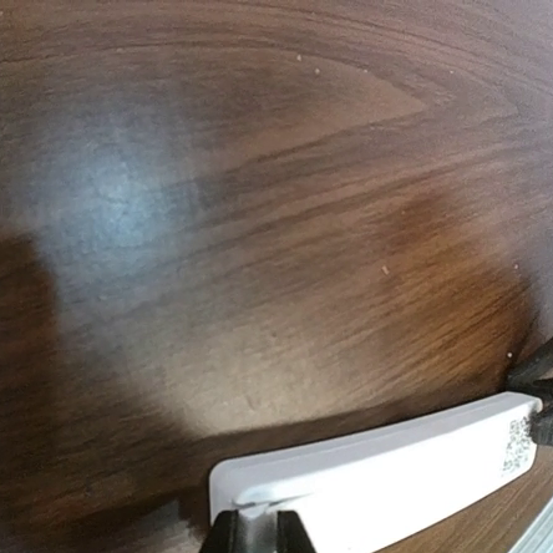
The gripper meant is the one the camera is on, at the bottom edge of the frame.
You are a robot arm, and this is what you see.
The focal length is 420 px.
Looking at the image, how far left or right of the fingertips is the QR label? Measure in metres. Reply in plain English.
Roughly 0.111 metres to the right for the QR label.
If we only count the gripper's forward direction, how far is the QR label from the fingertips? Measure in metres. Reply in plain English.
I'd say 0.048 metres.
